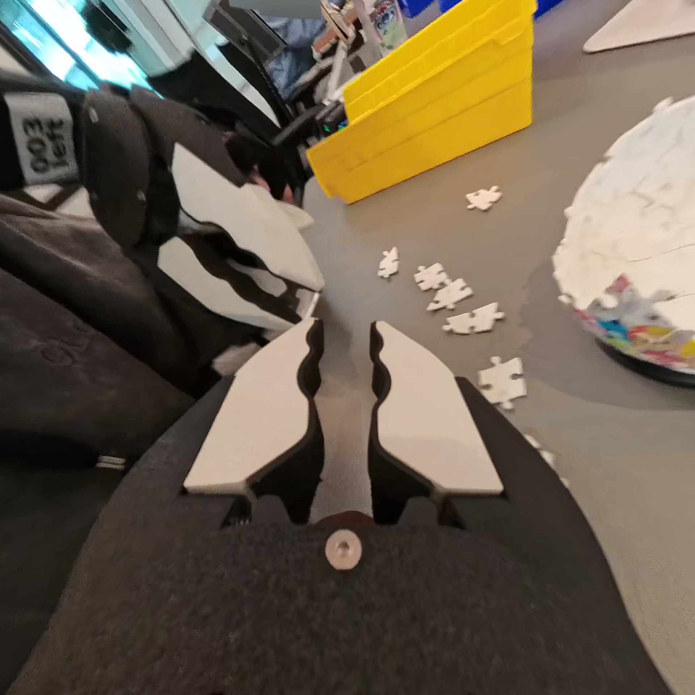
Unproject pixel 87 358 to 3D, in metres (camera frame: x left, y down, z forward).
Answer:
(0.210, 0.009, 0.235)

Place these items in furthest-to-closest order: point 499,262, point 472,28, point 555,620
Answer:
point 472,28 > point 499,262 > point 555,620

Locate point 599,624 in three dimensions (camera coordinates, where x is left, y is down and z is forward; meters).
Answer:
(-0.039, 0.042, 0.045)

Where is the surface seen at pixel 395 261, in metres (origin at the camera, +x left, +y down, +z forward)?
(-0.057, -0.101, 0.342)

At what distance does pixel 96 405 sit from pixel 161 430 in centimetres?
6.6

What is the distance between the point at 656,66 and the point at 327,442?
48.9 cm

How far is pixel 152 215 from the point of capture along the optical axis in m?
0.16

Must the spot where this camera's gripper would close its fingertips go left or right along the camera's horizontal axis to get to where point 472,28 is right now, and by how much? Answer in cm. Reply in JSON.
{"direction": "right", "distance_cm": 17.8}

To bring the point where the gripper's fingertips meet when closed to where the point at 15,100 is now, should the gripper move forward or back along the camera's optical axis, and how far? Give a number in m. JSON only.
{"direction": "back", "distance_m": 0.020}

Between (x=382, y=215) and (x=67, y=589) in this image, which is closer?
(x=67, y=589)

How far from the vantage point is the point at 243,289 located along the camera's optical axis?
15.4 cm

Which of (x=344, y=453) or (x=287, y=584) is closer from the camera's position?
(x=287, y=584)

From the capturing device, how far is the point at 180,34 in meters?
3.62

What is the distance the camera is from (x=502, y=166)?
0.33 m

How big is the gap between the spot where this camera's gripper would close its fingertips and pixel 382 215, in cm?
33.0

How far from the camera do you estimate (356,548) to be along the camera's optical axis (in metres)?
0.05

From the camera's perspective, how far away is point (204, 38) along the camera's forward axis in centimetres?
370.5

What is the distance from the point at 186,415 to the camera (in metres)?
0.08

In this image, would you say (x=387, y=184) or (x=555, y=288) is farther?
(x=387, y=184)

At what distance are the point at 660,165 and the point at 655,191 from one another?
1.4cm

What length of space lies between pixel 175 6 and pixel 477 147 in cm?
544.5

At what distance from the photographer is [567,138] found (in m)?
0.30

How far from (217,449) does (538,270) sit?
26.6 cm

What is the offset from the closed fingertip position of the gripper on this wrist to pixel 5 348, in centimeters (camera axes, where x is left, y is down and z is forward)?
(22.9, 1.1, 5.3)

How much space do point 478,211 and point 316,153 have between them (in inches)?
9.79

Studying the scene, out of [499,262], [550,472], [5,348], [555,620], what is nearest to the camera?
[555,620]

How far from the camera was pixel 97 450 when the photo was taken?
226 mm
